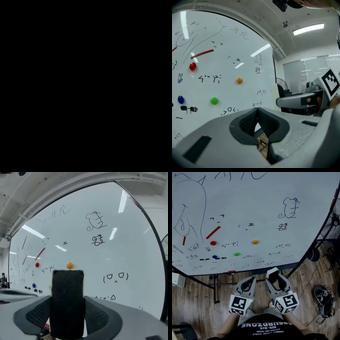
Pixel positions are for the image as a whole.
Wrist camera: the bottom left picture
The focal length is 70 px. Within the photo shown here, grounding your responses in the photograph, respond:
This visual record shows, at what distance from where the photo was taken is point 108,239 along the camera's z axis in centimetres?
26.9

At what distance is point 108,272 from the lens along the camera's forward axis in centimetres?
24.5

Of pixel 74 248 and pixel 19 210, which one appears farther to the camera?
pixel 19 210

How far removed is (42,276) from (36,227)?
37.0 cm

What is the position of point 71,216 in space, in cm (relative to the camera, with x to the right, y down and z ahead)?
(-5.7, -21.5, 33.2)

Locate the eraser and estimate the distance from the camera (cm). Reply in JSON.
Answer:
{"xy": [67, 303], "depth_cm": 8.3}

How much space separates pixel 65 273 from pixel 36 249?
0.374 meters

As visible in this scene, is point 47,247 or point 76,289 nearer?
point 76,289

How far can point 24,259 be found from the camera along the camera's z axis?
1.197ft

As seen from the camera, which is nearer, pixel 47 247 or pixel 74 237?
pixel 74 237

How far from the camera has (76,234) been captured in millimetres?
305

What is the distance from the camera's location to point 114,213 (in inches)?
11.23

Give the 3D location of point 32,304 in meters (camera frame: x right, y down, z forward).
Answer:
(-0.057, 0.056, 0.048)

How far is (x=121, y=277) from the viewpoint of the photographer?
23.1 cm

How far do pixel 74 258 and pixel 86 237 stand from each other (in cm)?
10.6

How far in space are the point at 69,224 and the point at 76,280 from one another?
309 mm

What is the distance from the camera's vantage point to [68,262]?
28.6 centimetres

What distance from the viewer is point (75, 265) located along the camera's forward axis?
0.905ft
